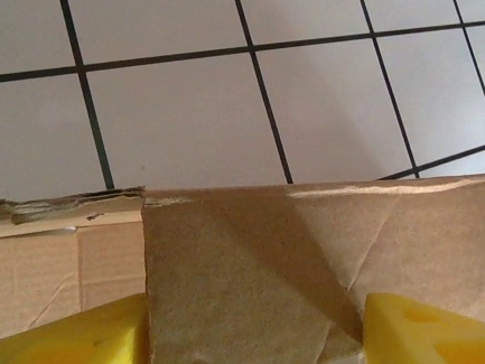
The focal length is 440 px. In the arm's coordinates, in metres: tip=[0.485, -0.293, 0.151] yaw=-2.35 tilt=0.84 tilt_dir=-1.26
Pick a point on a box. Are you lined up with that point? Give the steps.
Box: at (259, 273)
Spot straight below the gripper: (262, 313)
Error right in the picture ~ -0.006 m
Error up in the picture ~ 0.009 m
Picture right, in the arm's axes = (cos(yaw), sin(yaw)) = (cos(-2.35), sin(-2.35)) = (-0.703, -0.711)
Picture up, in the arm's axes = (-sin(yaw), cos(yaw)) = (0.711, -0.703)
Move = error right * picture right + error up * picture up = -0.006 * (-0.703, -0.711) + 0.009 * (0.711, -0.703) = (0.011, -0.002) m
Goal = tip + move = (0.485, -0.293) + (0.011, -0.002) = (0.496, -0.295) m
Length of the move = sqrt(0.011**2 + (-0.002)**2) = 0.011 m
Lined up (within 0.02 m)? 0.011 < 0.02, so yes
